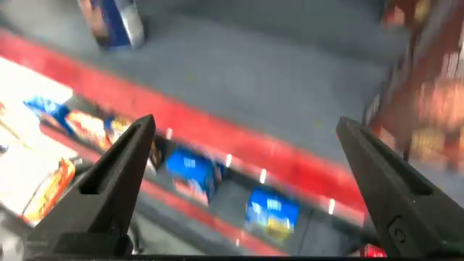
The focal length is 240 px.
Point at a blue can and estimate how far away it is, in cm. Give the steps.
Position in the image: (112, 21)
Endpoints: (88, 24), (142, 24)
Size in pixels = 142 − 88 = 54 px
Real size ≈ 5.9 cm
Depth = focal length × real size / size in pixels = 240 × 5.9 / 54 = 26.2 cm
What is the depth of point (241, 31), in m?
0.31
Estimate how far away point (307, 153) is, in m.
0.21
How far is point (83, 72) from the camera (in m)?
0.28
